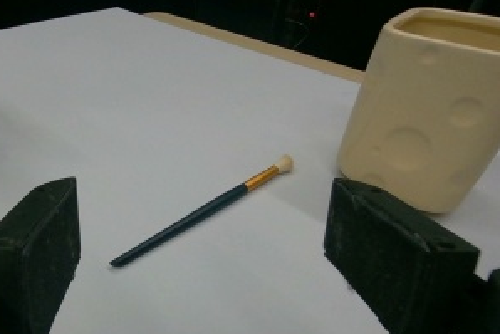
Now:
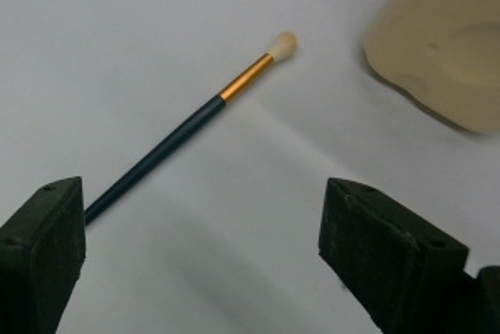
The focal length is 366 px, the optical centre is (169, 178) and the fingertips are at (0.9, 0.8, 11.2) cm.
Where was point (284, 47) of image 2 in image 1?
[285, 163]
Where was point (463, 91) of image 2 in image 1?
[406, 176]
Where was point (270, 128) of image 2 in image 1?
[281, 206]
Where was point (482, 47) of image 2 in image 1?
[403, 143]
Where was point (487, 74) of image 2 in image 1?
[414, 160]
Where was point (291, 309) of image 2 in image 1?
[308, 317]
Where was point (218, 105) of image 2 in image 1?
[243, 189]
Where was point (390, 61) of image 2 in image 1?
[355, 166]
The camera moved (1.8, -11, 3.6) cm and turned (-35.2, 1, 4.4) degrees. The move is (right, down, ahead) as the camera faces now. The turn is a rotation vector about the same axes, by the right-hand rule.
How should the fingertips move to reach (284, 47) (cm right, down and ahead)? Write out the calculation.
Same point in image 1: (285, 163)
Lens distortion: small
Corrected for the turn = (285, 163) rotated by (35.2, -1, -4.4) degrees = (296, -115)
Shift in y = -115 - 47 = -162 px
Pixels from centre = -115 - 178 = -293 px
Depth = (focal length * move down - pixels from centre * move ahead) / shift = (366 * (-11) - (-293) * 3.6) / (-162) = (-4026 - (-1054.8)) / (-162) = -2971.2 / (-162) = 18.3 cm
Right of the camera = (x - centre x) * depth / focal length = (284 - 169) * 18.3 / 366 = 5.8 cm
Down from the camera = (y - centre y) * depth / focal length = (47 - 178) * 18.3 / 366 = -6.6 cm
Offset = (right, down, depth) - fingertips = (5.8, -6.6, 18.3) - (0.9, 0.8, 11.2) = (4.9, -7.4, 7.1) cm
Between the fingers? no
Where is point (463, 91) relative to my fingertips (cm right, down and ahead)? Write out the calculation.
Same point in image 1: (406, 176)
Lens distortion: small
Corrected for the turn = (406, 176) rotated by (35.2, -1, -4.4) degrees = (443, -107)
Shift in y = -107 - 91 = -198 px
Pixels from centre = -107 - 178 = -285 px
Depth = (focal length * move down - pixels from centre * move ahead) / shift = (366 * (-11) - (-285) * 3.6) / (-198) = (-4026 - (-1026)) / (-198) = -3000 / (-198) = 15.2 cm
Right of the camera: about 12.4 cm
Down from the camera: about -3.7 cm
Offset = (right, down, depth) - fingertips = (12.4, -3.7, 15.2) - (0.9, 0.8, 11.2) = (11.5, -4.5, 4.0) cm
Between the fingers? no
